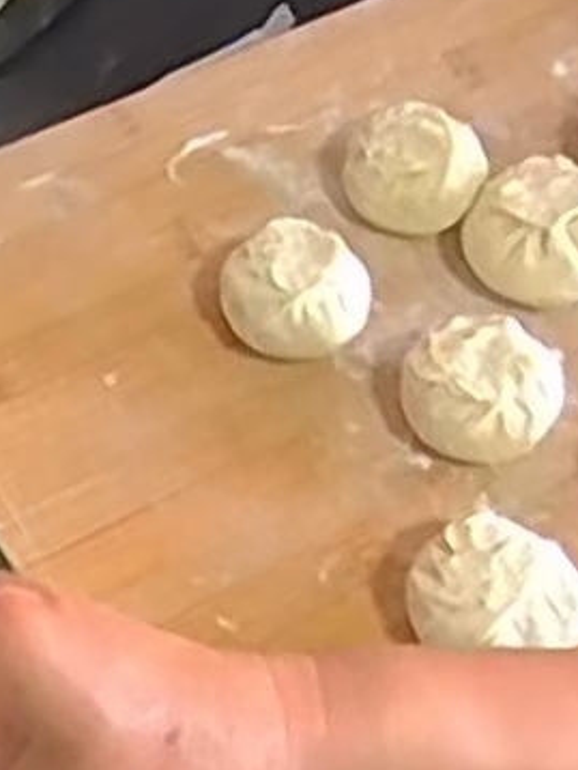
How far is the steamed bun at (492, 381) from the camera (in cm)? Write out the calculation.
Endpoints: (397, 388), (567, 388)
Actual size ≈ 6.9 cm
Size in pixels = 567 - 397 = 170 px
Focal length ≈ 1470 px
Depth = focal length * actual size / size in pixels = 1470 * 6.9 / 170 = 59.7 cm
